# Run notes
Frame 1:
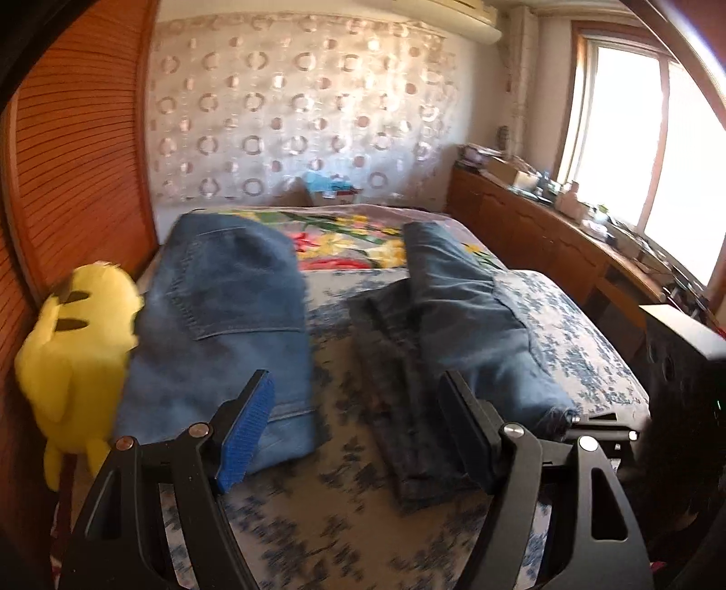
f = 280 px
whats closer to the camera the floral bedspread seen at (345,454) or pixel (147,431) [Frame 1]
pixel (147,431)
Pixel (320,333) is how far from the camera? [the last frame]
roughly 29.9 centimetres
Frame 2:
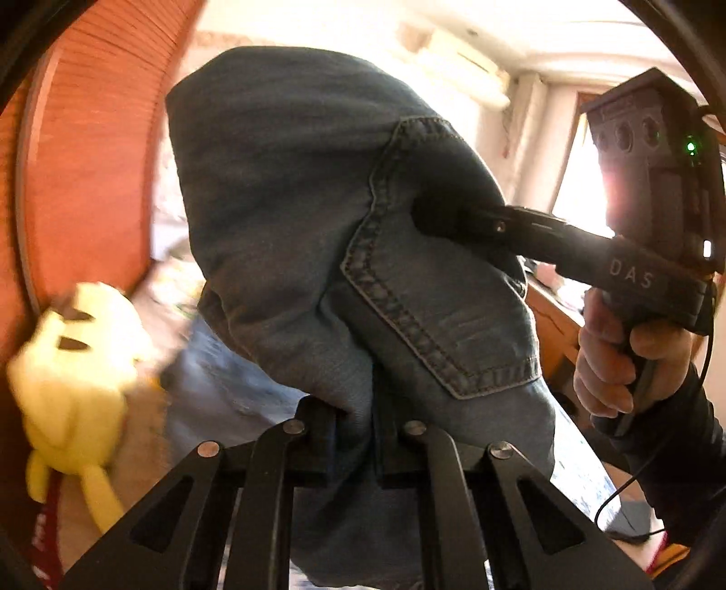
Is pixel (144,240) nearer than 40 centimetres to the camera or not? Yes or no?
no
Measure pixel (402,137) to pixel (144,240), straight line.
roughly 124.8 centimetres
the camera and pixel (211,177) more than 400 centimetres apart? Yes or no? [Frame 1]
no
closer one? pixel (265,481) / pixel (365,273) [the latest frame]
pixel (265,481)
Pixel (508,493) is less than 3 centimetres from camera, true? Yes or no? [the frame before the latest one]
no
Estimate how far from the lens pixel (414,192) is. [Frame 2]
roughly 9.8 centimetres
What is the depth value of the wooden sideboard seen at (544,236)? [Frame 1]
roughly 137.8 centimetres
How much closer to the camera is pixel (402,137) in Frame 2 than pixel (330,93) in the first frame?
147.2 centimetres
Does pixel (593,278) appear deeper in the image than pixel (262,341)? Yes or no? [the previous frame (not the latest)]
yes
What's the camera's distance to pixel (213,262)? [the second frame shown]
roughly 8.9 centimetres
